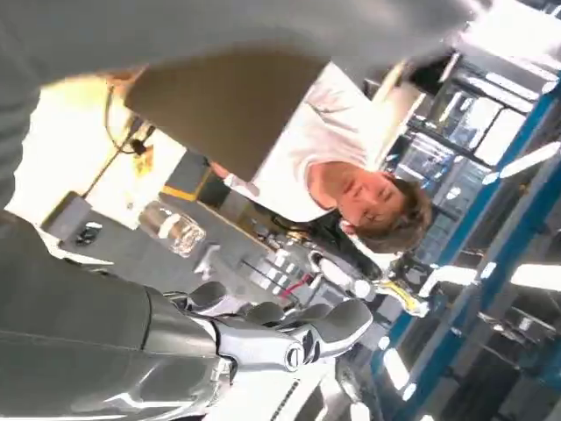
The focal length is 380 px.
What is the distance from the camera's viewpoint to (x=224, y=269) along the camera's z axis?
4.01 meters

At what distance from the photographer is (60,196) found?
522 millimetres

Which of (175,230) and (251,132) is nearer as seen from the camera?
(251,132)

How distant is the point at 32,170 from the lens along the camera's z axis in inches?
18.11

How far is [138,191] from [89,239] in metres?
0.12

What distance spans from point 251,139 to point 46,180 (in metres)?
0.28

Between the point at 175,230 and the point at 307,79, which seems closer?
the point at 307,79

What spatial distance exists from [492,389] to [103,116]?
3.56 metres

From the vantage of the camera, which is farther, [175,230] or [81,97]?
[175,230]

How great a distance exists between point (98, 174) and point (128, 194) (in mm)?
100

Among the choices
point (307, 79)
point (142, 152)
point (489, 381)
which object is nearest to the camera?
point (307, 79)

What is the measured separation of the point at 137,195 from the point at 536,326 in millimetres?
2205

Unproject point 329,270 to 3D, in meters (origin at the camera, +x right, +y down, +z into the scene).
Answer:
(0.258, 0.321, 2.035)

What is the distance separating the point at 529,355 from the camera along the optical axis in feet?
6.65

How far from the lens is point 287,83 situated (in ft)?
1.39

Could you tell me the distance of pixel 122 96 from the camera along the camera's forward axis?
52.2 centimetres

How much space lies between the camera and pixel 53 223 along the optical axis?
0.52 metres

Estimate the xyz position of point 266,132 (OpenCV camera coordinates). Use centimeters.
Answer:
(-1.6, -8.6, 41.8)

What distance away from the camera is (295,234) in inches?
87.27

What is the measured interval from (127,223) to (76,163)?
0.20m

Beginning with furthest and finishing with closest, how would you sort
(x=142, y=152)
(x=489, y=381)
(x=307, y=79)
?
(x=489, y=381) → (x=142, y=152) → (x=307, y=79)

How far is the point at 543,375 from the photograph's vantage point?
1920 mm

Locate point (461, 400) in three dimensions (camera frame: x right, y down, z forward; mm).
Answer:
(1514, 1591, 3186)
